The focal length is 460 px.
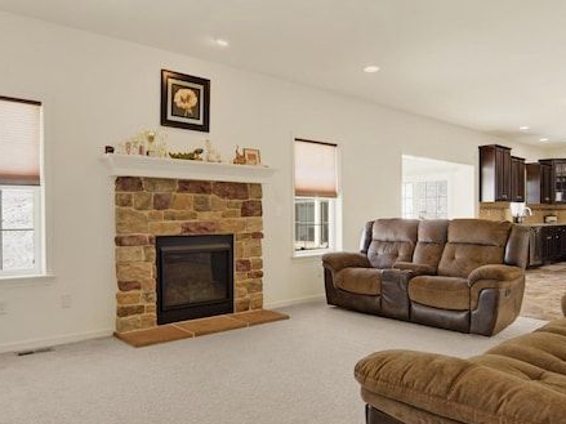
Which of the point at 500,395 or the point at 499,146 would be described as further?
the point at 499,146

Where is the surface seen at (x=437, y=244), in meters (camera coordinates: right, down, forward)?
(1.73, 0.36, 5.26)

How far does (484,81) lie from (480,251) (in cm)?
229

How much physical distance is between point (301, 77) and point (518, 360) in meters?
4.25

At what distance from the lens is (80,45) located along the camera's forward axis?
155 inches

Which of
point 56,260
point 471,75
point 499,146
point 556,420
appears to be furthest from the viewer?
point 499,146

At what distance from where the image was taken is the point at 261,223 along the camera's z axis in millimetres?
5190

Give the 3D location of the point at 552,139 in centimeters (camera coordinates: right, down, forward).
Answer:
(585, -158, 1039)

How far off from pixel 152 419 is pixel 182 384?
1.65 feet

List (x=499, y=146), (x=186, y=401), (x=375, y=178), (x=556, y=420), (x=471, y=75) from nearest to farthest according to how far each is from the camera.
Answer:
(x=556, y=420)
(x=186, y=401)
(x=471, y=75)
(x=375, y=178)
(x=499, y=146)

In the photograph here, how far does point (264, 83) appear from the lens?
5.40m

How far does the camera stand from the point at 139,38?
4.17 metres

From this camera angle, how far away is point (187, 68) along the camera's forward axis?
184 inches

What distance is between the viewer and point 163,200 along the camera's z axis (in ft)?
14.2

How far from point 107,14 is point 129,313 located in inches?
102

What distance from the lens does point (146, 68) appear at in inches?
172

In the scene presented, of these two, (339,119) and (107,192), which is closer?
(107,192)

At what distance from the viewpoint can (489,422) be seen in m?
1.25

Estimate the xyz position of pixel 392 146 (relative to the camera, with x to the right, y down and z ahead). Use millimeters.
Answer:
(1669, -1012, 7139)

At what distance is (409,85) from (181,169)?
10.6ft

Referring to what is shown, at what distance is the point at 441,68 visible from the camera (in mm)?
5288

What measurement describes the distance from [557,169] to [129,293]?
10.7 meters

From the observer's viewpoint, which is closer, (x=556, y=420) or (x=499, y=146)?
(x=556, y=420)
